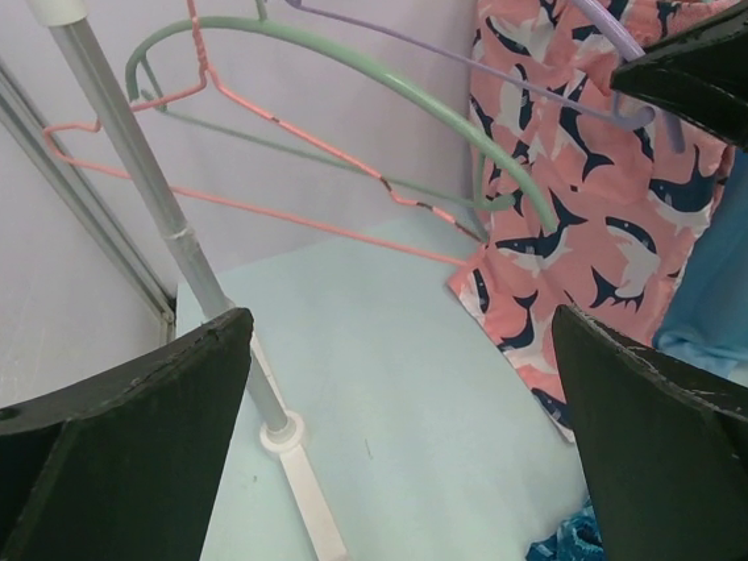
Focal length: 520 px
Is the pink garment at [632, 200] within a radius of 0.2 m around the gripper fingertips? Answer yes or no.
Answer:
no
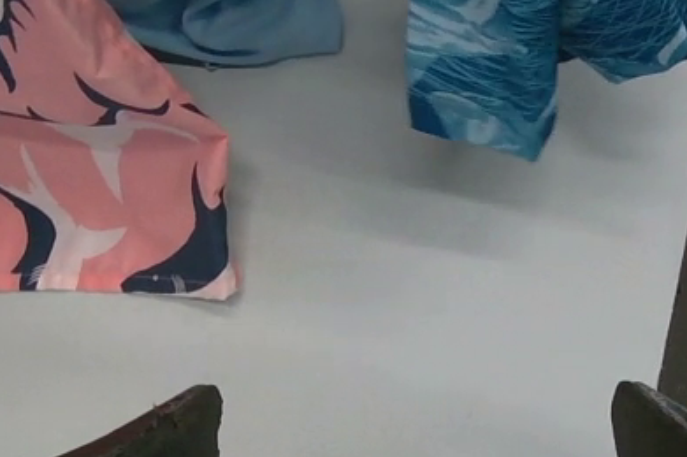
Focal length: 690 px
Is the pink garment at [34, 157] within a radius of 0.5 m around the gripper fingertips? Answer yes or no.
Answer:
yes
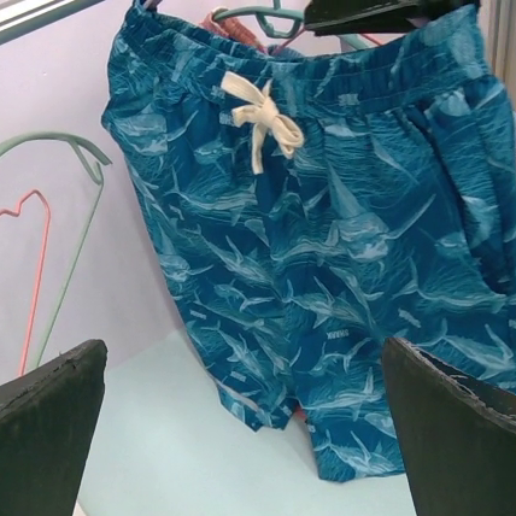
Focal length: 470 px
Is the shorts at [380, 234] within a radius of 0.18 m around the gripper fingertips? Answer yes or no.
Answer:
no
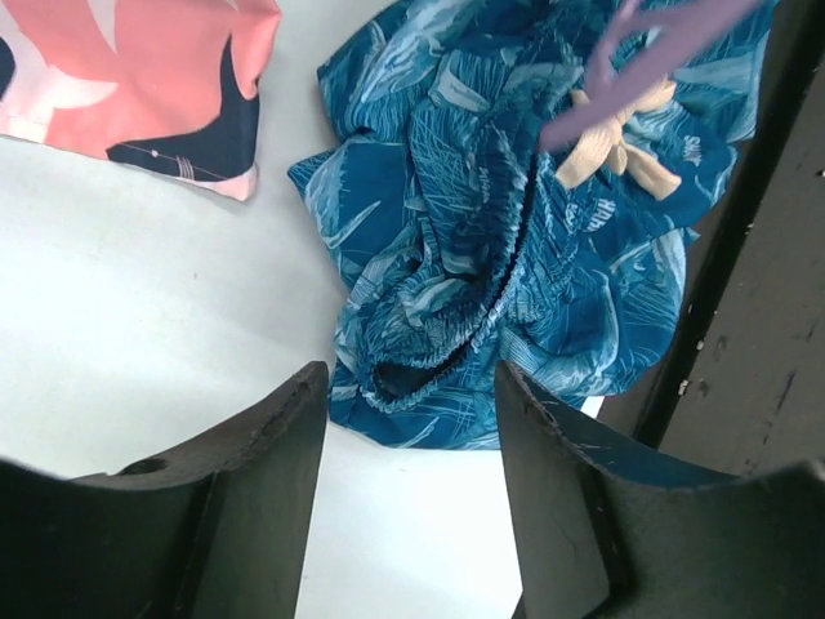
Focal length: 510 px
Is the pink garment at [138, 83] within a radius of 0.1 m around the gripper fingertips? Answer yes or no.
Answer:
no
